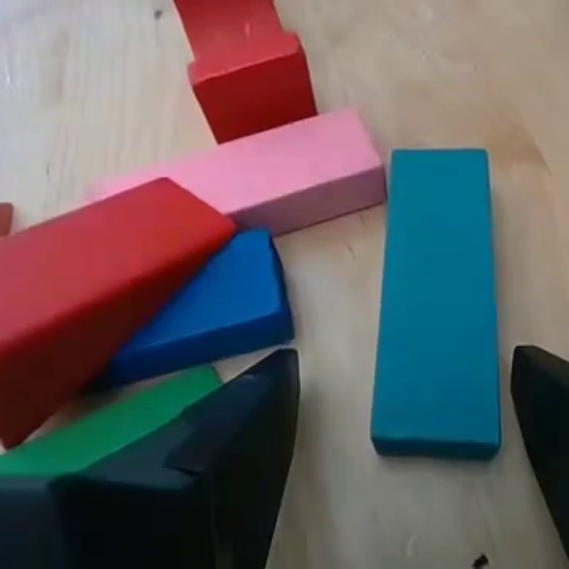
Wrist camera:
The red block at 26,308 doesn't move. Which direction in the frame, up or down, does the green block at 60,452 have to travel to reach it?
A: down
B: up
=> B
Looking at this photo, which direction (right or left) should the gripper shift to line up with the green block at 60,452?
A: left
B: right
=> A
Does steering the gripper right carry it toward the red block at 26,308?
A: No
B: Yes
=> A
